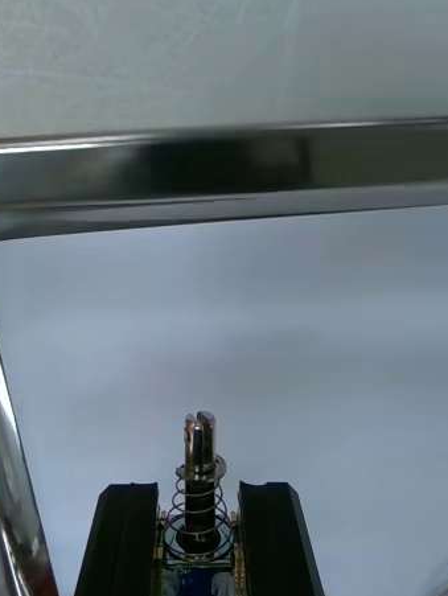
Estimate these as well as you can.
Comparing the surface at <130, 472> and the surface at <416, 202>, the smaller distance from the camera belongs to the surface at <416, 202>.
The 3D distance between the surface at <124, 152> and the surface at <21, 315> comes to 6.1 cm.
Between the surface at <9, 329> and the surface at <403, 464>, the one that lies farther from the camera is the surface at <403, 464>.
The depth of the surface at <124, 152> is 8.6 cm.
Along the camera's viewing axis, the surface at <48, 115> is 11.0 cm out.
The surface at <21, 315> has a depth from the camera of 12.8 cm.
